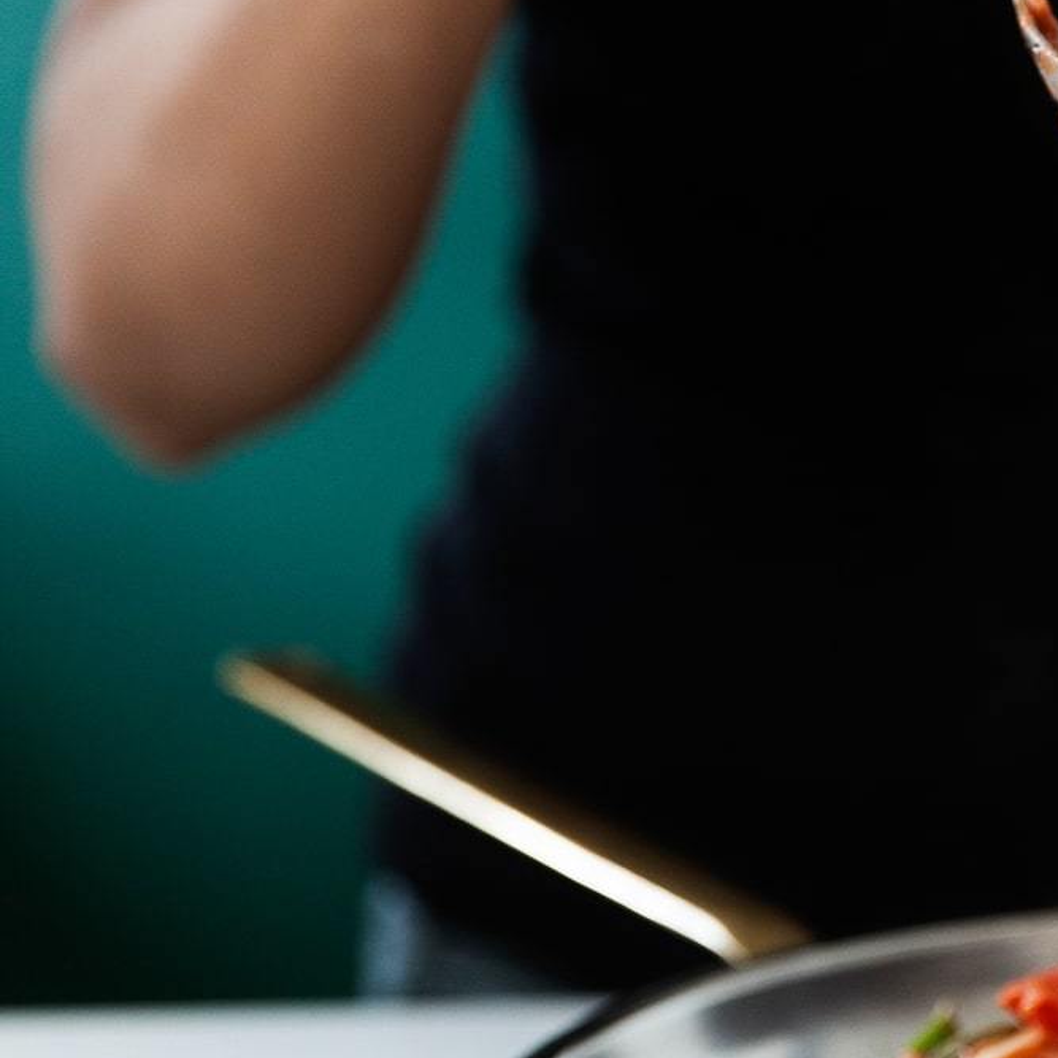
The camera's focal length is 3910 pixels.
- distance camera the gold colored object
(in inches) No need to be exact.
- about 36 inches
